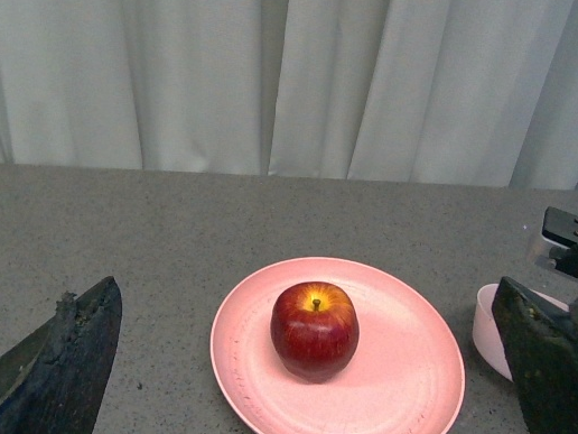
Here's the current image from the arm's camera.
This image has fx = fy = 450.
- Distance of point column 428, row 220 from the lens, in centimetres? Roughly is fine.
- Approx. 65cm
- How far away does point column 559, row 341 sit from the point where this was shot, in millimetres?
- Approx. 83mm
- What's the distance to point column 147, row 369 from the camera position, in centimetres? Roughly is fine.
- Approx. 40cm
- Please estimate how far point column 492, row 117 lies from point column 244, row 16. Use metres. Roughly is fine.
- Approx. 0.39m
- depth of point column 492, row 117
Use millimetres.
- Approx. 677mm
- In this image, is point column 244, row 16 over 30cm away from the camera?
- Yes
